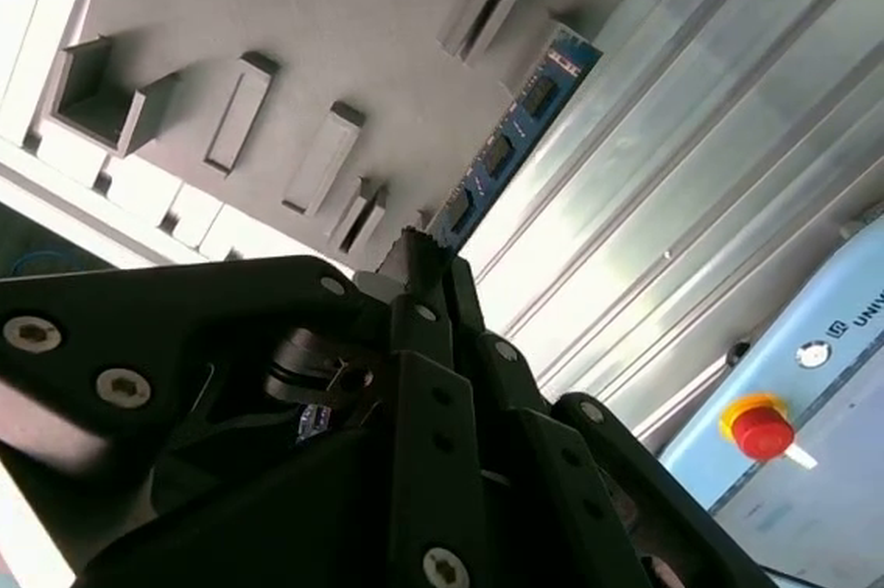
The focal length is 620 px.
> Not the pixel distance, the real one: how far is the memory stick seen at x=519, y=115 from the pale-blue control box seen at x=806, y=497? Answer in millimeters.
about 367 millimeters
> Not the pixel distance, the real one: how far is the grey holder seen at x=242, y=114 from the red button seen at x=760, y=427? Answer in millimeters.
about 316 millimeters
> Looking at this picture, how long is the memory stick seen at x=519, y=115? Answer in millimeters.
about 59 millimeters
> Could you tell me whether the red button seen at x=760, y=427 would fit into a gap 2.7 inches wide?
yes
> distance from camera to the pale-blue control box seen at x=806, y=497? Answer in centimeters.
about 38.5 centimeters
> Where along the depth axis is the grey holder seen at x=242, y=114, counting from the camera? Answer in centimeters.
about 29.3 centimeters
